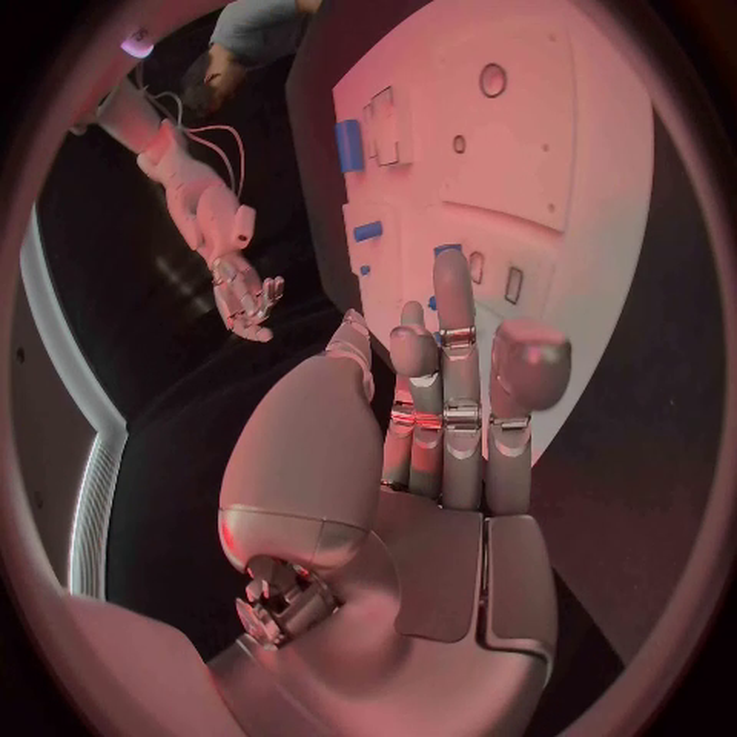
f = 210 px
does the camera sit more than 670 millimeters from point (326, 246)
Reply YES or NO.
NO
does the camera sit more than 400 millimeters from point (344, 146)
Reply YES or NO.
NO
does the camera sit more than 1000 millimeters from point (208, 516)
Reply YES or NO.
NO
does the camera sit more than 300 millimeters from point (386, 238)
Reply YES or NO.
NO
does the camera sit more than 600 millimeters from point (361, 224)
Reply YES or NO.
NO
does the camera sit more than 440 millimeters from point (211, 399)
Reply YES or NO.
YES
